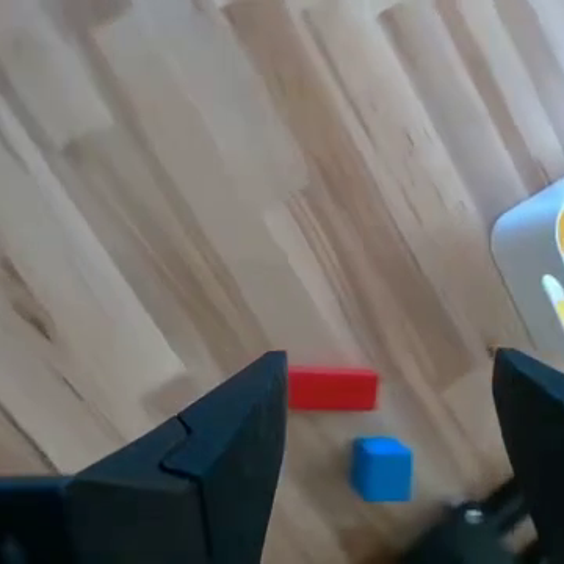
Measured across, the blue cube comes to 4 centimetres.
A string stretched from the red block at (331,389) to the blue cube at (383,467) would measure 6 centimetres.
